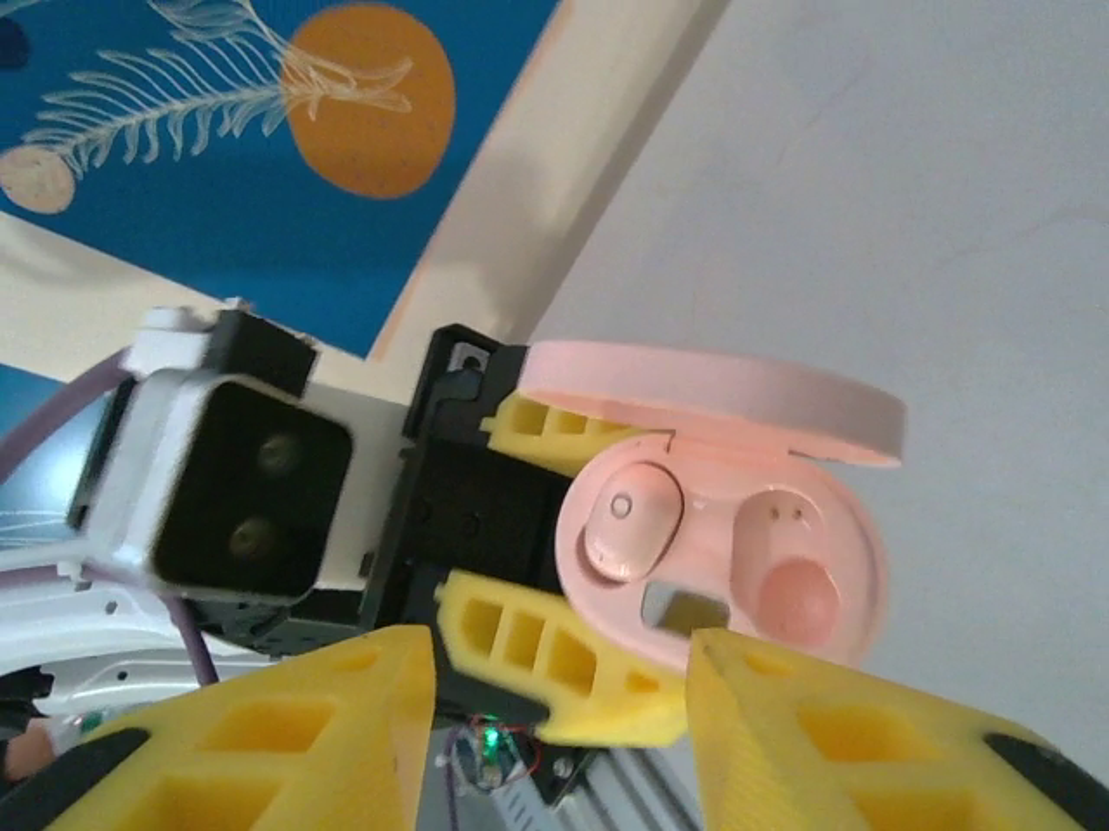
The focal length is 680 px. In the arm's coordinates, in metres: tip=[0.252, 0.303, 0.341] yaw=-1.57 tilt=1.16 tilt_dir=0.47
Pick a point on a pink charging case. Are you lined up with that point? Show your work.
Pink charging case: at (730, 554)
Going straight down, the gripper lands at: (1103, 746)
Offset right in the image ≈ 0.009 m, after correcting for the viewing angle (in raw pixels, the point is left of the landing spot)
Offset up in the image ≈ 0.020 m
Image right, in the arm's axes = (cos(yaw), sin(yaw)) = (cos(-1.57), sin(-1.57)) = (0.001, -1.000)
Image up, in the arm's axes = (-sin(yaw), cos(yaw)) = (1.000, 0.001)
Move = offset right · image right + offset up · image up = 0.009 · (0.001, -1.000) + 0.020 · (1.000, 0.001) = (0.020, -0.009) m
Goal = tip + move = (0.252, 0.303) + (0.020, -0.009) = (0.272, 0.294) m
Distance to move = √(0.020² + (-0.009)²) = 0.022 m
Lined up (within 0.02 m)? 0.022 ≥ 0.02, so no
